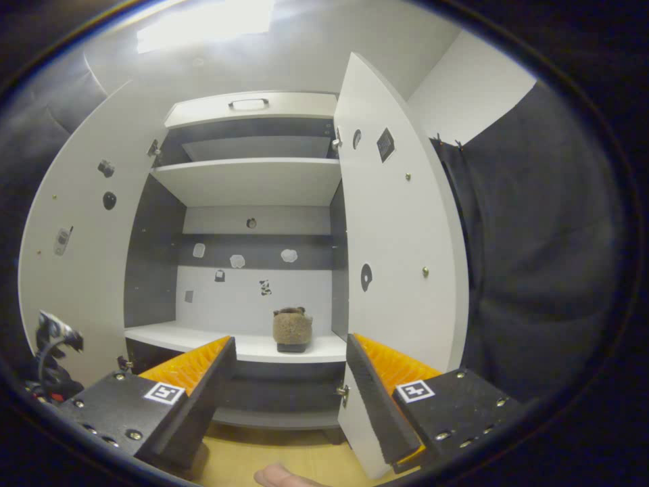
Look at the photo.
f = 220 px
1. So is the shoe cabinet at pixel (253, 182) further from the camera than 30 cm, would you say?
Yes
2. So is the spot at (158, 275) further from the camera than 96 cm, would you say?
No
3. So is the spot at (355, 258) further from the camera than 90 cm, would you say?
No
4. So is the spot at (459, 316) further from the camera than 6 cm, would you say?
Yes
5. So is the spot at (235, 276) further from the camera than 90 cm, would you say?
No
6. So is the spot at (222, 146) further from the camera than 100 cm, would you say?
No
